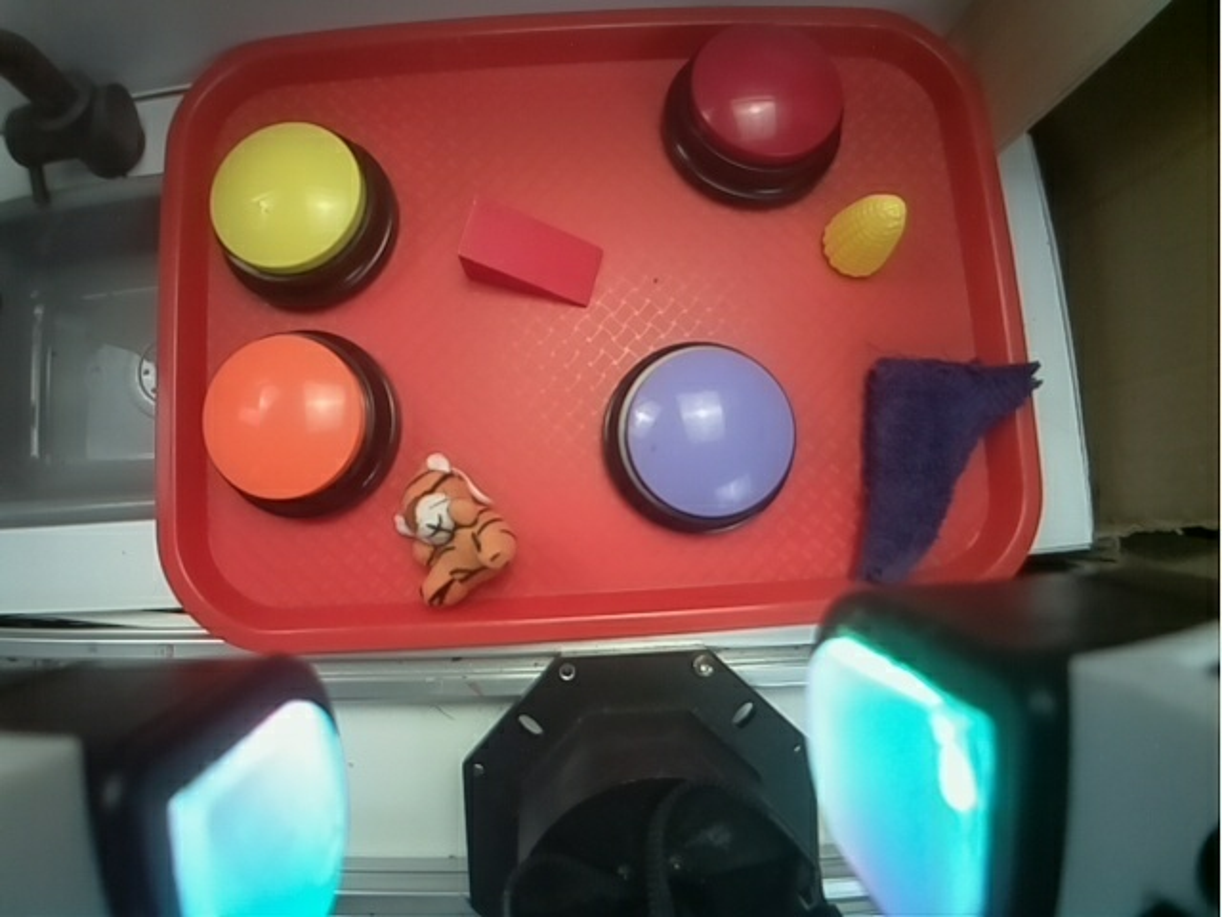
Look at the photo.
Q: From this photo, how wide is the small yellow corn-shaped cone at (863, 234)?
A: 1.6 inches
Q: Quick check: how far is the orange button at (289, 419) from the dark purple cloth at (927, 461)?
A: 11.2 inches
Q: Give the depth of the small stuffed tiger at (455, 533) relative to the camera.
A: 10.6 inches
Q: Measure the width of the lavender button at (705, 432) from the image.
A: 3.0 inches
